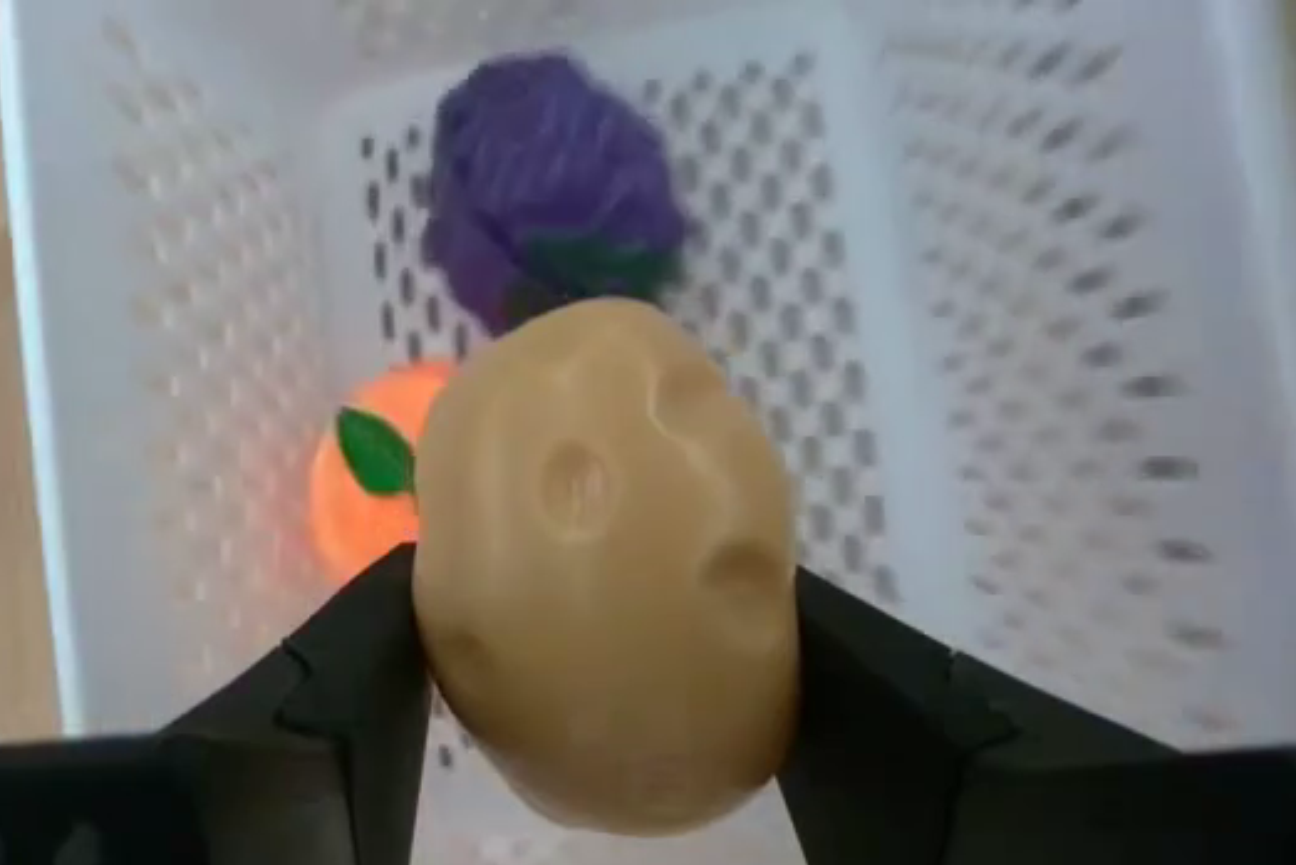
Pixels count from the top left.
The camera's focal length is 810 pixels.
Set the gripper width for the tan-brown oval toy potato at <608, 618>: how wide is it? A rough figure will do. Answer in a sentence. The real width of the tan-brown oval toy potato at <608, 618> is roughly 4 cm.
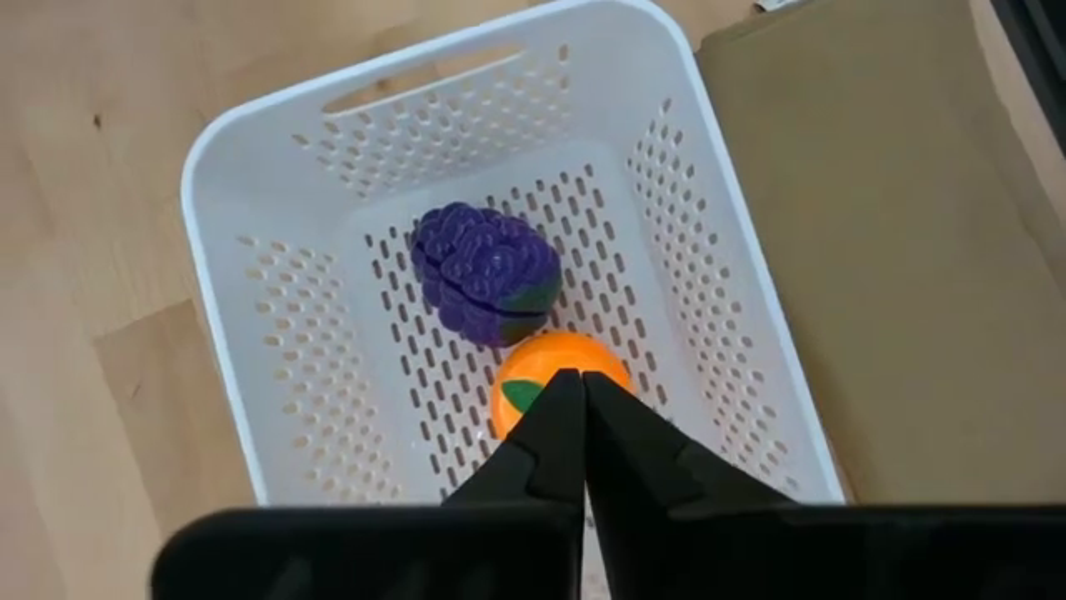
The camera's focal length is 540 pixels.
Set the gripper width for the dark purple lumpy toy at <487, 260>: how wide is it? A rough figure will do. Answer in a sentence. The real width of the dark purple lumpy toy at <487, 260> is roughly 5 cm.
